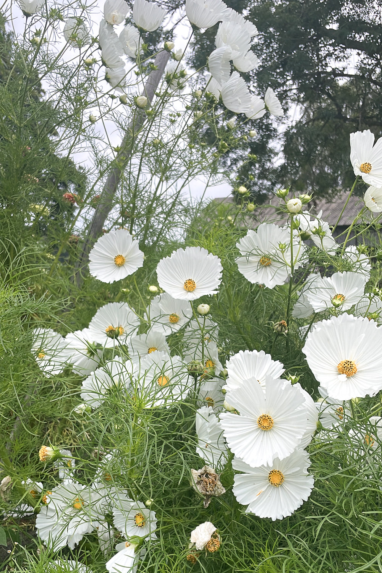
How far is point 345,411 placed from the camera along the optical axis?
535mm

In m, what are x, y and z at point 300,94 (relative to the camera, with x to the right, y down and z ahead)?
(0.82, -1.44, 3.71)

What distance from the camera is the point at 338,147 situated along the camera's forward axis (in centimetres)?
369

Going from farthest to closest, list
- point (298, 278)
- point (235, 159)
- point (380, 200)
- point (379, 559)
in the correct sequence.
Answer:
point (235, 159) → point (298, 278) → point (380, 200) → point (379, 559)

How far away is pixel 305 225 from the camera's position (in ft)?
2.31

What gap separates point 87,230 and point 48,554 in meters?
0.78

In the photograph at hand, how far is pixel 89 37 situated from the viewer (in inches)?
43.9

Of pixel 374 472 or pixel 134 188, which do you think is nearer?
pixel 374 472

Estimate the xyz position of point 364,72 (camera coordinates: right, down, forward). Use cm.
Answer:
(128, -158, 364)

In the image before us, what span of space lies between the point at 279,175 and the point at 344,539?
346cm

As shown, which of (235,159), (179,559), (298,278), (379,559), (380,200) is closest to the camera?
(379,559)

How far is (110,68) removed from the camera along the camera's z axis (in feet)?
3.20

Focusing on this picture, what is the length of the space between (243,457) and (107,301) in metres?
0.72

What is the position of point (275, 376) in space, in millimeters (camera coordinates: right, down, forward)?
(83, 89, 488)

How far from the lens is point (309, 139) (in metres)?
3.64

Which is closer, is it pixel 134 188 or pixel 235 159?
pixel 134 188

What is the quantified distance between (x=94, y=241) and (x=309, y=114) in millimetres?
3119

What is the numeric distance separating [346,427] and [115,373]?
0.29 meters

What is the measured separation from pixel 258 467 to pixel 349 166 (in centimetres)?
352

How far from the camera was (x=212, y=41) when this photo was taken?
116 inches

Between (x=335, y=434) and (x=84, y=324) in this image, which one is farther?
(x=84, y=324)

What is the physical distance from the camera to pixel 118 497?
1.68 feet

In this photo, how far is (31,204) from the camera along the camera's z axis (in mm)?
1098
